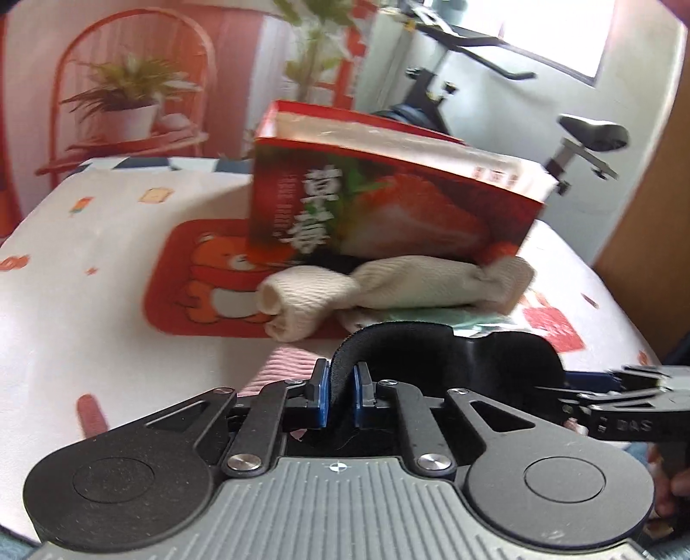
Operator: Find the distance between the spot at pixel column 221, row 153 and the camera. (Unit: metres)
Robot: approx. 0.805 m
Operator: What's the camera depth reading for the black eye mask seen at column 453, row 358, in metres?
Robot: approx. 0.185 m
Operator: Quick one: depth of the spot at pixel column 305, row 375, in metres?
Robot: approx. 0.195 m
